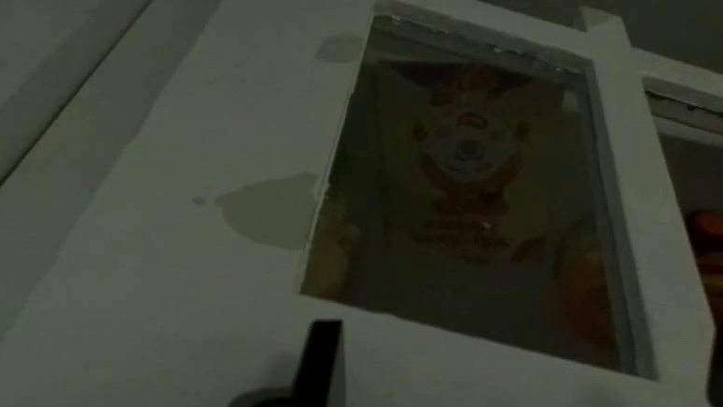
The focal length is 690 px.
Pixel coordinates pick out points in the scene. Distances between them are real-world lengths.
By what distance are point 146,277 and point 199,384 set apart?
0.034m

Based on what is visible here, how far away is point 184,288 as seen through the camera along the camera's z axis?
171 mm

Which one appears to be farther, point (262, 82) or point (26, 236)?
point (262, 82)

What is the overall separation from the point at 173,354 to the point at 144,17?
8.00 inches

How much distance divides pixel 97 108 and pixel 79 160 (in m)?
0.030

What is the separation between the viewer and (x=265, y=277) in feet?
0.583

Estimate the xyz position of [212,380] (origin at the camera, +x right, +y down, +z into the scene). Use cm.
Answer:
(-3.3, 4.0, 15.5)

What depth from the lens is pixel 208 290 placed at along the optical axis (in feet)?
0.564

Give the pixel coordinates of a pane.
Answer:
[482, 191]

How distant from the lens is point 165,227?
185 mm

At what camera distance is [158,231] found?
0.604 ft

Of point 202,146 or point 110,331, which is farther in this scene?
point 202,146

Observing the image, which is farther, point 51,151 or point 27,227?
point 51,151

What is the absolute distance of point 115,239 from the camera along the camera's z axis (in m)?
0.180

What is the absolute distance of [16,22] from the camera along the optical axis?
27.4cm

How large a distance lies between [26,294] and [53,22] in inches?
4.96

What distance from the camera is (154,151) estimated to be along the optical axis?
206mm

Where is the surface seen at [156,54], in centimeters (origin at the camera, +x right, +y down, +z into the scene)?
(-8.5, -6.2, 29.8)
